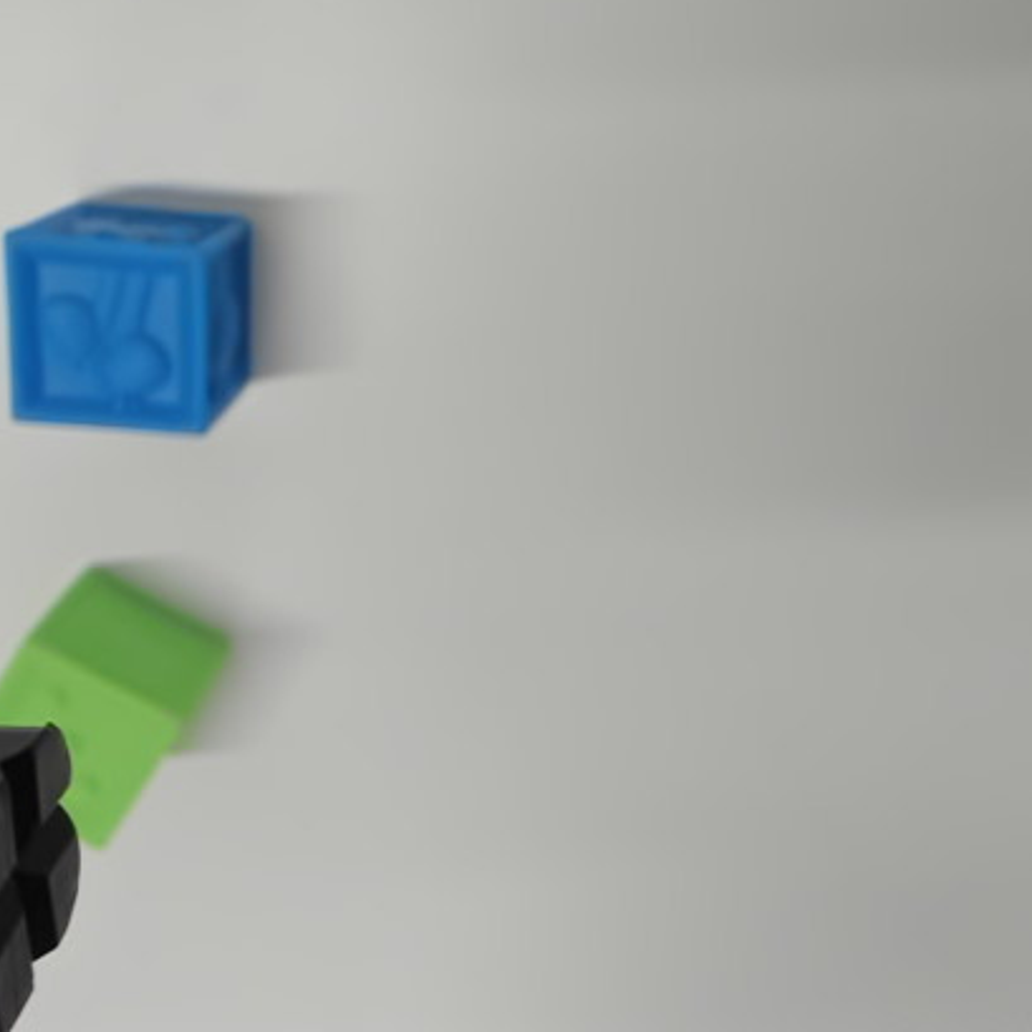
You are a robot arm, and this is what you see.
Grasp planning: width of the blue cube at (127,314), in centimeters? 6.9 cm.
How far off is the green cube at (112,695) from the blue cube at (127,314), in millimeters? 118 mm.
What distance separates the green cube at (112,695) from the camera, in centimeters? 38.9 cm.
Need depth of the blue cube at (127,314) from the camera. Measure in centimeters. 35.6 cm.
